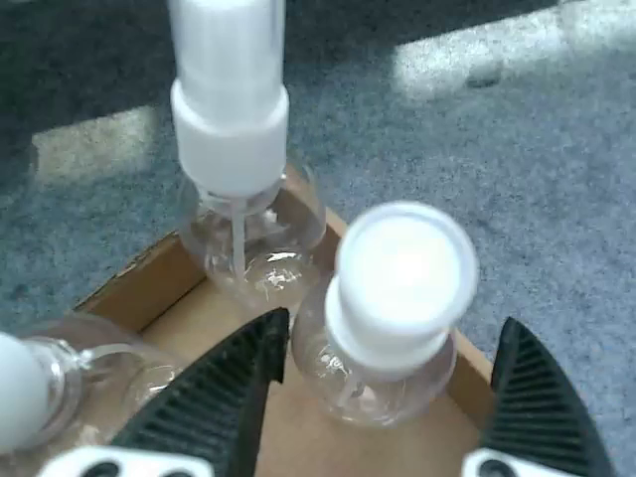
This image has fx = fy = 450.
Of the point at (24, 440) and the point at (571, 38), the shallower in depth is the point at (24, 440).
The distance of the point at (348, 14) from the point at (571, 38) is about 13 centimetres.
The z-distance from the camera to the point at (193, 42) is 7 centimetres.
